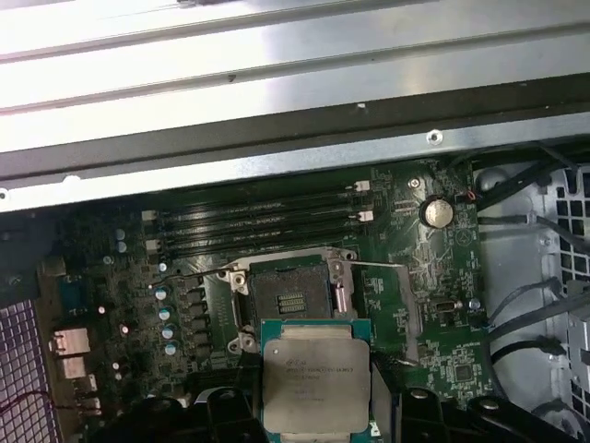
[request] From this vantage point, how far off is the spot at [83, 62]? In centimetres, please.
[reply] 28.5 cm
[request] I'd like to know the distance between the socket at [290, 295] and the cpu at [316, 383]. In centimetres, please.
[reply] 12.5 cm
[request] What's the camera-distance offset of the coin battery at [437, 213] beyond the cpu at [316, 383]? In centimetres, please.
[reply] 11.5 cm
